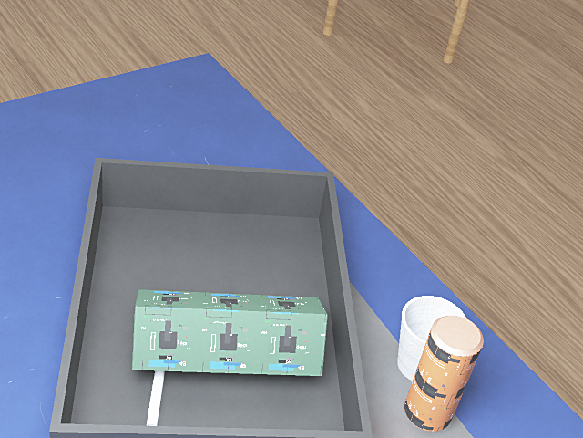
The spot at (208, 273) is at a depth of 107.5 centimetres.
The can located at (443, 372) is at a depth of 88.0 centimetres.
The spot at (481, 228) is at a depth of 214.3 centimetres.
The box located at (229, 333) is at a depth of 91.6 centimetres.
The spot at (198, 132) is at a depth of 129.0 centimetres.
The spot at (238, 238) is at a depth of 112.7 centimetres.
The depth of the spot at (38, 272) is 104.8 centimetres.
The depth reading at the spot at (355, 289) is 109.1 centimetres.
